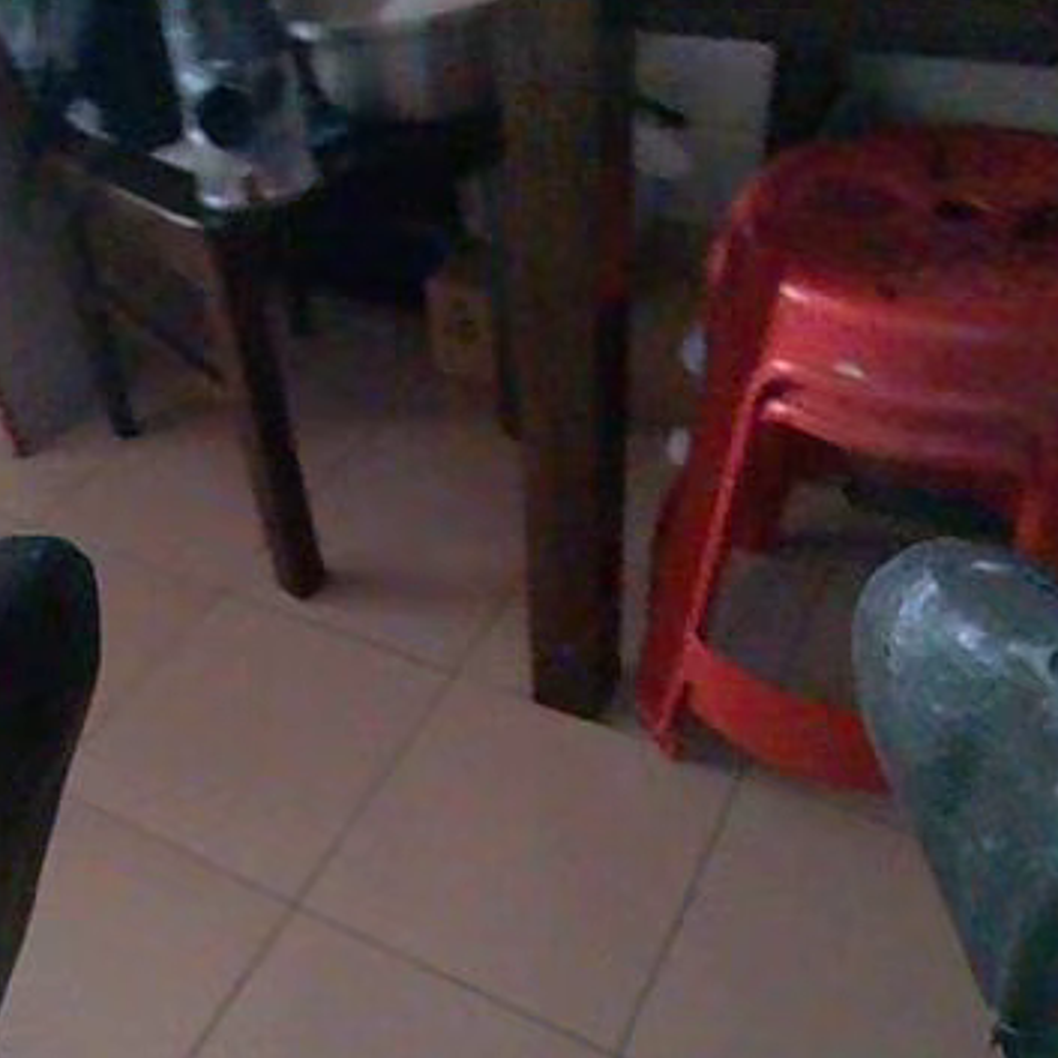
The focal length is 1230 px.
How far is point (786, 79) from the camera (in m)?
1.140
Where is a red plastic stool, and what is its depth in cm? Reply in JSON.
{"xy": [945, 304], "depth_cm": 70.9}
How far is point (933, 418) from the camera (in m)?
0.719
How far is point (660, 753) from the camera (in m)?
1.003
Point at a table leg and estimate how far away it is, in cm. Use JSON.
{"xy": [564, 58], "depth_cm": 68.5}
